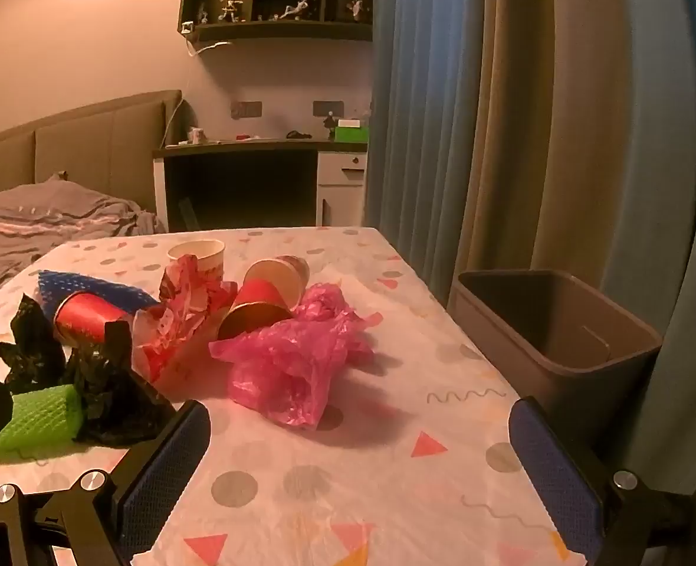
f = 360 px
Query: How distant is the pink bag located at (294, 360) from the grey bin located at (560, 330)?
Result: about 19 inches
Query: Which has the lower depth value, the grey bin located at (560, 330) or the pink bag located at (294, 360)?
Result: the pink bag
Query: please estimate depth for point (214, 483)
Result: about 8 inches
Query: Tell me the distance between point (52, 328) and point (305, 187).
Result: about 57 inches
